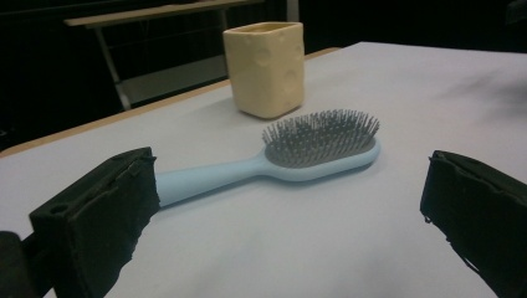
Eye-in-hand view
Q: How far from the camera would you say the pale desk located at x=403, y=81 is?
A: 17.5 in.
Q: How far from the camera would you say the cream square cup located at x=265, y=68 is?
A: 12.7 in.
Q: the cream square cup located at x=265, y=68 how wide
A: 4.0 in.
